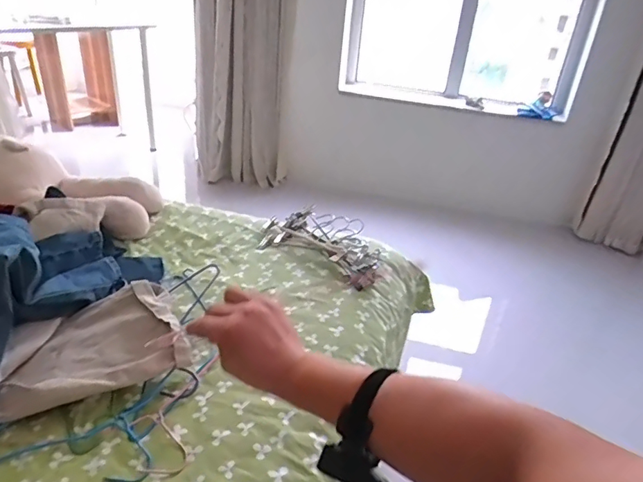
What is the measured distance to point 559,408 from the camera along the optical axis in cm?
250.9

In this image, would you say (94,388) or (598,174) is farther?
(598,174)

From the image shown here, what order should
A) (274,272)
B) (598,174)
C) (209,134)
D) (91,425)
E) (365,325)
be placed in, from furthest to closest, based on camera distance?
(209,134), (598,174), (274,272), (365,325), (91,425)

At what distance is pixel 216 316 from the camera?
1.880 feet

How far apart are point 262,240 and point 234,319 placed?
0.66 m

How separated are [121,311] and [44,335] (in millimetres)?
123

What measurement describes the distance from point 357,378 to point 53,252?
2.264ft

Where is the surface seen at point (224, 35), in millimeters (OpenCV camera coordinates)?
(-491, -1043, 2526)

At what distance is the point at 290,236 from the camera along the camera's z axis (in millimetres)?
1219

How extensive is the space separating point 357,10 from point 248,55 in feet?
2.07

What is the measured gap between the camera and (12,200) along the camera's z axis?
4.010 ft

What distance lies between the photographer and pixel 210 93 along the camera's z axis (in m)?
2.62

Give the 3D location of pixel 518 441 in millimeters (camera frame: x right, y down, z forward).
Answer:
(147, 150, 372)

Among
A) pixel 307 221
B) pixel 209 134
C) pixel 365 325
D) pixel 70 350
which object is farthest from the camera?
pixel 209 134

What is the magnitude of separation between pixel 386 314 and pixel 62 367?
23.25 inches

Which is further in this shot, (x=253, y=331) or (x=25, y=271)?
(x=25, y=271)

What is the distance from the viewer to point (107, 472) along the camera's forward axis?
0.65 meters

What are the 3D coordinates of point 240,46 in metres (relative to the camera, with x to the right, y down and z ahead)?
(-0.410, -0.991, 2.529)

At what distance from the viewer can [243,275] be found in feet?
3.48

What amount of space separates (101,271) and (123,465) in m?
0.41

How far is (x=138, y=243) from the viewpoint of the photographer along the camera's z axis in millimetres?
1165

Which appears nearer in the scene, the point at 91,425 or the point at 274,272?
the point at 91,425

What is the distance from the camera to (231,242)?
1185mm
